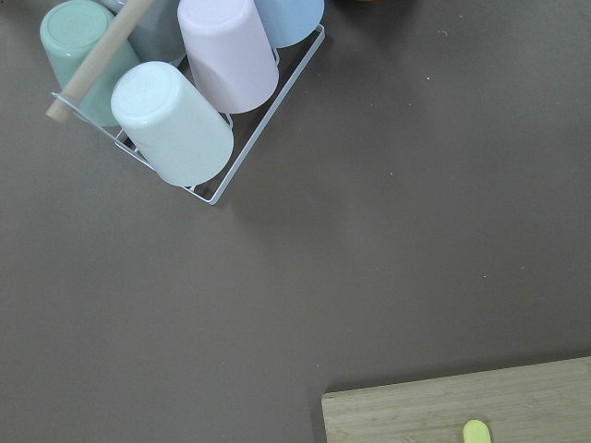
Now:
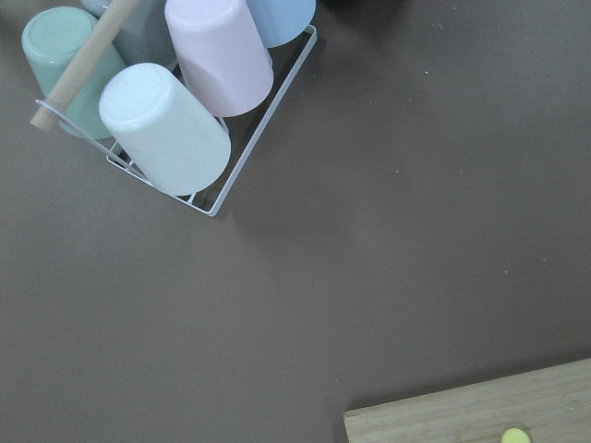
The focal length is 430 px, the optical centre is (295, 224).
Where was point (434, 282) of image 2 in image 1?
[416, 281]
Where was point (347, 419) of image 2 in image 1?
[324, 400]
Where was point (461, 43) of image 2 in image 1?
[463, 52]
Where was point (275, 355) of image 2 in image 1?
[263, 338]
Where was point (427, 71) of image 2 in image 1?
[428, 77]
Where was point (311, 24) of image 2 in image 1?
[320, 23]
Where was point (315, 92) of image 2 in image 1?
[318, 90]
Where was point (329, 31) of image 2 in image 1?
[337, 30]
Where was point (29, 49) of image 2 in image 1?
[46, 40]
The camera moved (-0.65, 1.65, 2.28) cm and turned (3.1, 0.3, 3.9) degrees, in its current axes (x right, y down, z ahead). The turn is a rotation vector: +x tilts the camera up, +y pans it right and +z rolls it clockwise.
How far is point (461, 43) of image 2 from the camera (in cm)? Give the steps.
In image 1: (463, 52)
Lens distortion: small
Without the rotation = (463, 52) rotated by (-3.1, -0.3, -3.9) degrees = (446, 68)
Shift in y = 68 - 43 = 25 px
Pixels from centre = 68 - 224 = -156 px
Depth = (focal length * move down - pixels from centre * move ahead) / shift = (430 * 1.65 - (-156) * 2.28) / 25 = (709.5 - (-355.68)) / 25 = 1065.18 / 25 = 42.6 cm
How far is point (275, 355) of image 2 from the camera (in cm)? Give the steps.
In image 1: (263, 338)
Lens distortion: small
Without the rotation = (263, 338) rotated by (-3.1, -0.3, -3.9) degrees = (269, 365)
Shift in y = 365 - 355 = 10 px
Pixels from centre = 365 - 224 = 141 px
Depth = (focal length * move down - pixels from centre * move ahead) / shift = (430 * 1.65 - 141 * 2.28) / 10 = (709.5 - 321.48) / 10 = 388.02 / 10 = 38.8 cm
